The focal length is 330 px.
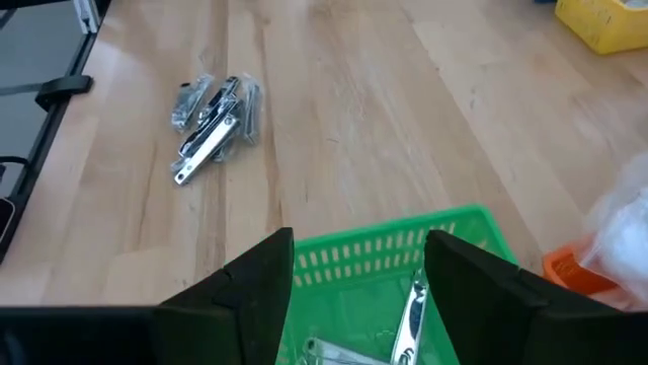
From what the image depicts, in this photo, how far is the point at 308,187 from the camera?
280 millimetres

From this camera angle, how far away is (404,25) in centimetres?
40.3

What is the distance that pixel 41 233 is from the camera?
27.2 centimetres

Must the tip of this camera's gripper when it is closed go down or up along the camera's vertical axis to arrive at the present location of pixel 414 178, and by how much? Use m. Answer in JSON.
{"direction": "up", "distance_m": 0.023}

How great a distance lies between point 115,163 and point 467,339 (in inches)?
13.13

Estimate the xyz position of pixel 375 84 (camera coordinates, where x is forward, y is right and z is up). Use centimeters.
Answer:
(34.6, 5.4, 10.6)

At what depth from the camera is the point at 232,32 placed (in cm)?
41.9

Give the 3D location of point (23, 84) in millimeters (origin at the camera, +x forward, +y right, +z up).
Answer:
(388, -361, 120)

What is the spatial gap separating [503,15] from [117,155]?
0.469 metres

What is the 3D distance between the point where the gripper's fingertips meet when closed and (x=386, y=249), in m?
0.104

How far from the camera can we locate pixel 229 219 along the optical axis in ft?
0.877

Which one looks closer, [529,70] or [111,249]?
[111,249]

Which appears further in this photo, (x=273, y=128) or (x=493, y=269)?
(x=273, y=128)

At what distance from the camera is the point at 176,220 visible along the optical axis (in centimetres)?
27.0

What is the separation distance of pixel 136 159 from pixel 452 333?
31.7 centimetres

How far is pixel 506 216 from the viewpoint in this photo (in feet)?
0.828

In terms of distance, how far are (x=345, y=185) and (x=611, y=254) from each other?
6.89 inches

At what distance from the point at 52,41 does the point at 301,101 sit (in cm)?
37.4

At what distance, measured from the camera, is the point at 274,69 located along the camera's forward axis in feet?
1.221

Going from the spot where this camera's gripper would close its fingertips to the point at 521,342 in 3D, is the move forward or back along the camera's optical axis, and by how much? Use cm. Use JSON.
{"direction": "back", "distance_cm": 5.0}

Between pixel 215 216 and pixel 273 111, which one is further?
pixel 273 111

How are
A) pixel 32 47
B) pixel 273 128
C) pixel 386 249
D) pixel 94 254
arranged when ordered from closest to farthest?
pixel 386 249 → pixel 94 254 → pixel 273 128 → pixel 32 47

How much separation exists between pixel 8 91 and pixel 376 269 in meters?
0.471

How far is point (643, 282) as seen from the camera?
0.517 ft

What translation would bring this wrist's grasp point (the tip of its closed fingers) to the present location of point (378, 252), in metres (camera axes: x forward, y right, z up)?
(0.098, 0.024, -0.025)

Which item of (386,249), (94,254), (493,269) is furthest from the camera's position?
(94,254)

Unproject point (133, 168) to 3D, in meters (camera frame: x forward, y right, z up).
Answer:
(0.304, -0.180, 0.015)
